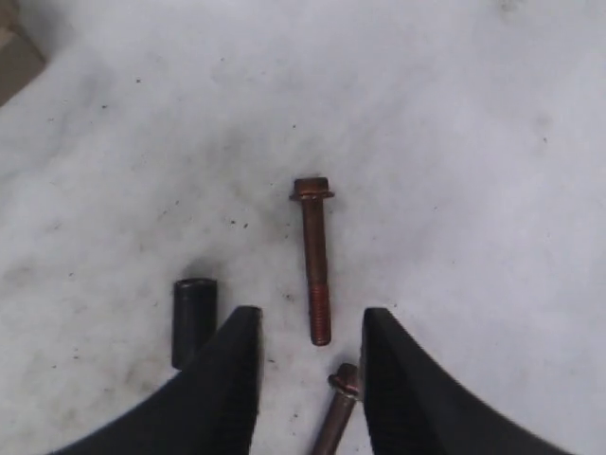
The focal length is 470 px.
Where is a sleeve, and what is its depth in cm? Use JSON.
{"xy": [194, 321], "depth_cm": 18.1}
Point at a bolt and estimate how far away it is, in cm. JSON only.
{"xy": [314, 261], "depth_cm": 19.9}
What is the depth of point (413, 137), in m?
0.219
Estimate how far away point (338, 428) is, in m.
0.199
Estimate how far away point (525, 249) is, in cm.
23.2
